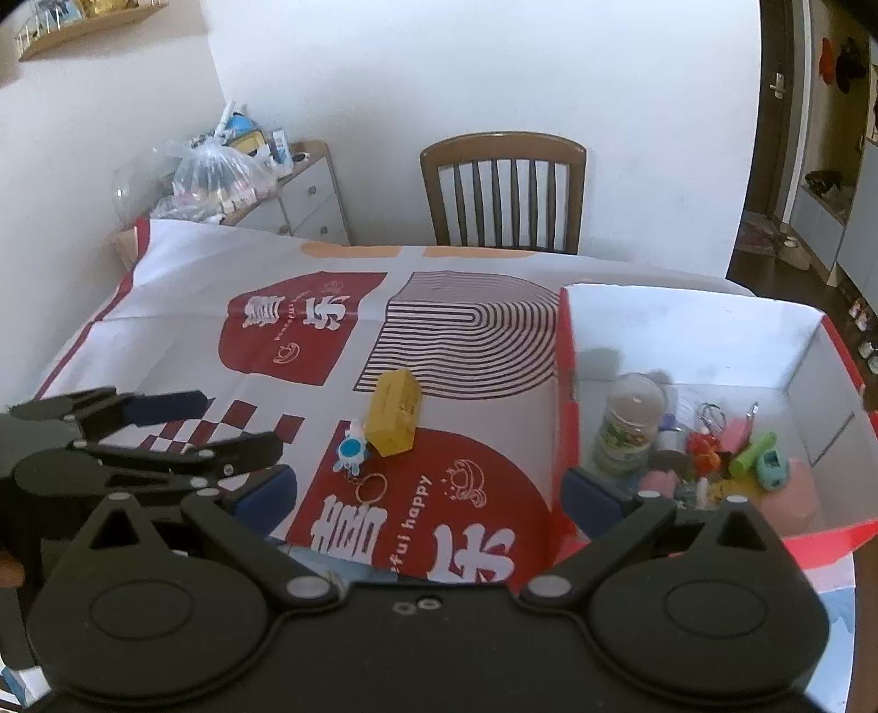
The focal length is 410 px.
> Trimming one side off the image so that the part of the red-rimmed cardboard box at (736,350) is cut out, which side goes, the right or left?
right
> If the right half of the photo were blacked out, could you still see the pink toy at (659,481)?
no
